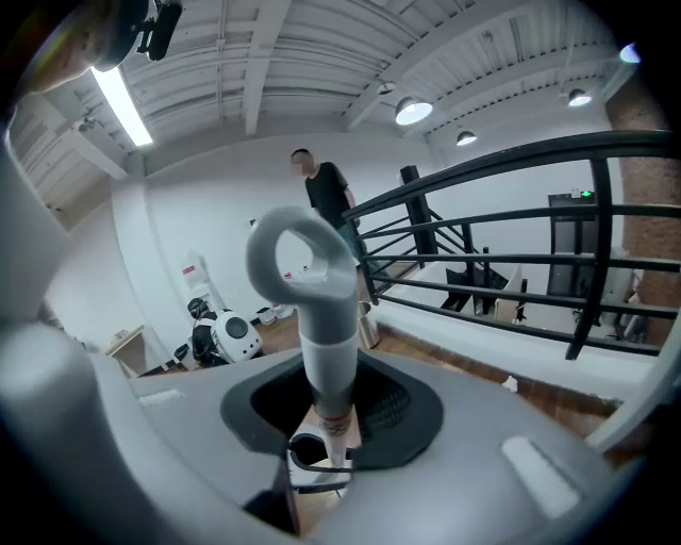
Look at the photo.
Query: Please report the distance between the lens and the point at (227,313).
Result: Roughly 115cm
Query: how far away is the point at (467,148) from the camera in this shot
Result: Roughly 339cm
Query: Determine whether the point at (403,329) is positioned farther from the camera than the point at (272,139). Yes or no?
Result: No
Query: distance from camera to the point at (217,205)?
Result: Roughly 183cm
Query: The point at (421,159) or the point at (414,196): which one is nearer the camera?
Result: The point at (414,196)
